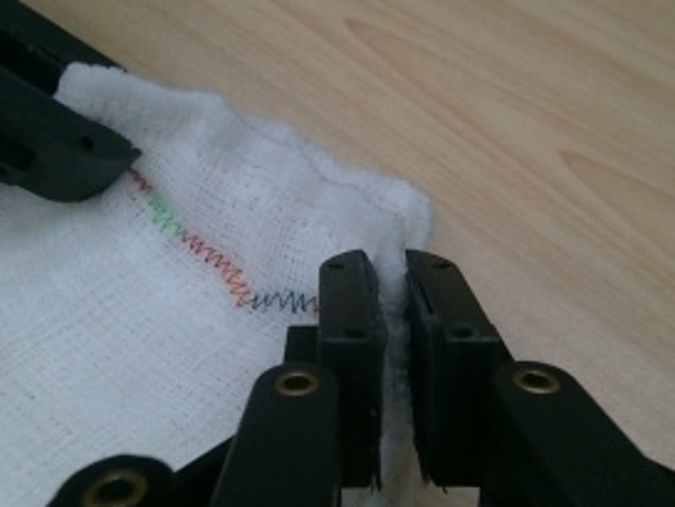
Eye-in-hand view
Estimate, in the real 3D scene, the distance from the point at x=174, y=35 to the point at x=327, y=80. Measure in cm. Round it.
My estimate is 5 cm.
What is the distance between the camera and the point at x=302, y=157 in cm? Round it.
Depth: 12 cm.
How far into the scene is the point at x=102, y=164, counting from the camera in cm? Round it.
Roughly 10 cm.
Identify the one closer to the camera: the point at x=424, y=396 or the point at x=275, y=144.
Should be the point at x=424, y=396.
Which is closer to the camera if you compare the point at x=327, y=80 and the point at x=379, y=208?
Closer: the point at x=379, y=208
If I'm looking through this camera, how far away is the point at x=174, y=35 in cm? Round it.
Its depth is about 16 cm.
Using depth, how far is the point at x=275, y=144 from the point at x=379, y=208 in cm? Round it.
That's roughly 3 cm.
